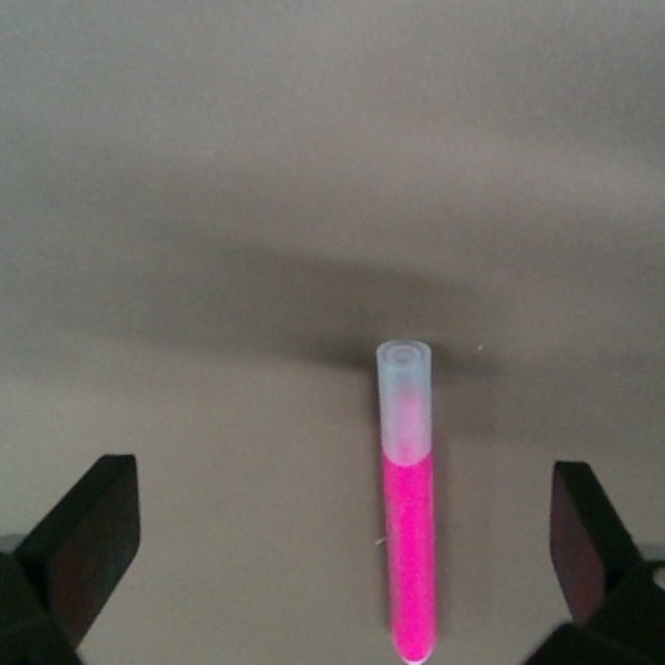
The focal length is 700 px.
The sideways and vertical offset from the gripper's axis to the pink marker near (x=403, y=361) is 14 mm right and 24 mm up.
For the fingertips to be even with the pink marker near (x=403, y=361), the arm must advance 39 mm.
